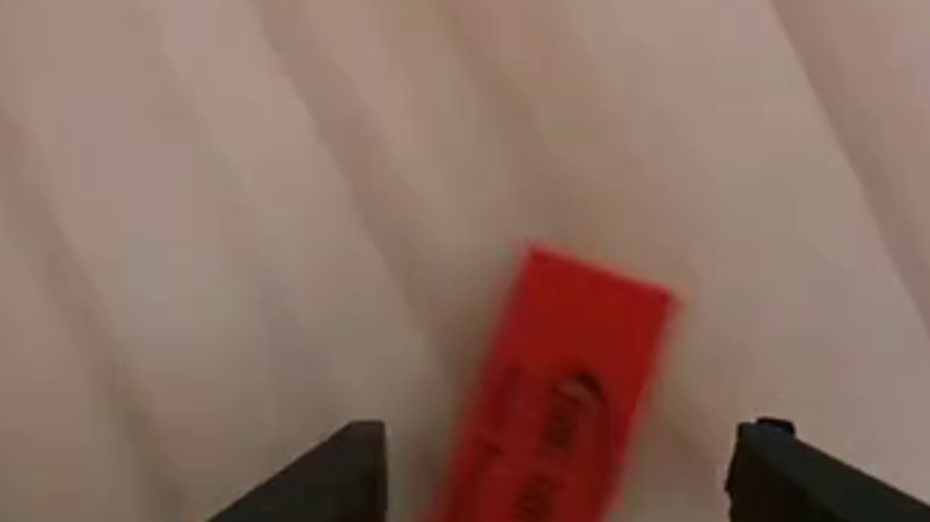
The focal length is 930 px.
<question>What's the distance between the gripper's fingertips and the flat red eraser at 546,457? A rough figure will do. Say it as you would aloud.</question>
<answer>four millimetres</answer>
